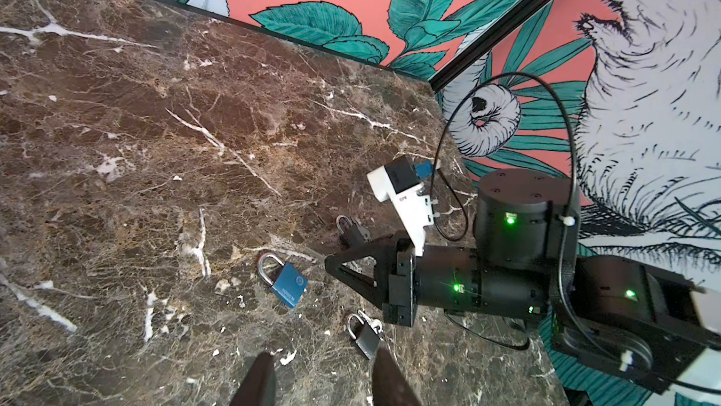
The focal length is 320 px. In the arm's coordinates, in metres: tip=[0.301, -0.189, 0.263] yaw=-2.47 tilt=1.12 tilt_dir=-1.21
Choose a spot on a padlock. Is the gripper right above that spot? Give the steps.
Padlock: pixel (289, 286)
Where the gripper would land: (157, 391)
Gap right in the picture: about 0.112 m
Gap up in the picture: about 0.096 m
Picture right, in the arm's axes = (cos(yaw), sin(yaw)) = (cos(-2.47), sin(-2.47)) = (-0.783, -0.622)
Picture up, in the arm's axes = (-sin(yaw), cos(yaw)) = (0.622, -0.783)
Move = gap right * picture right + gap up * picture up = 0.112 * (-0.783, -0.622) + 0.096 * (0.622, -0.783) = (-0.028, -0.145) m
Goal = tip + move = (0.301, -0.189) + (-0.028, -0.145) = (0.273, -0.334) m
Distance to move = sqrt((-0.028)^2 + (-0.145)^2) = 0.148 m
Lined up (within 0.02 m)? 0.148 >= 0.02, so no
